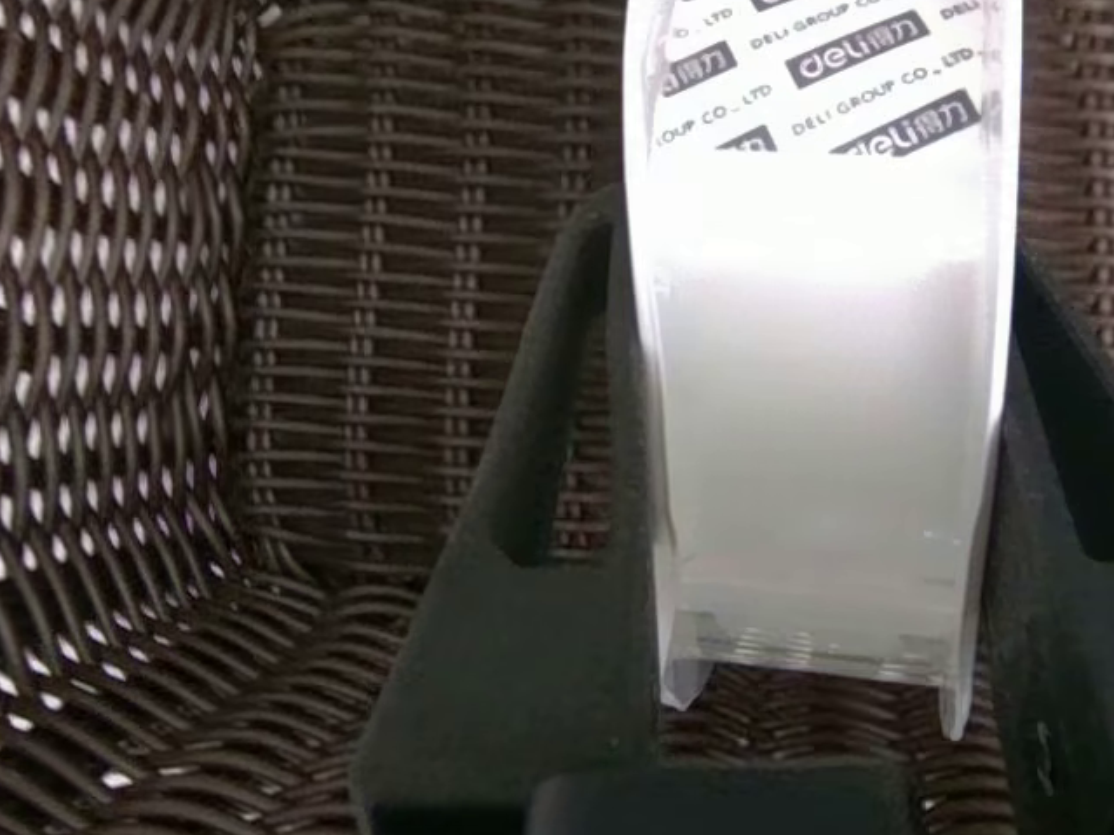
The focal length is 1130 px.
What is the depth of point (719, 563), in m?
0.14
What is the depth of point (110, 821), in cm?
15.6
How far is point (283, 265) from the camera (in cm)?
23.4
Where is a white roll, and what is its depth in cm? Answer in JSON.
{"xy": [821, 14], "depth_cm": 14.2}
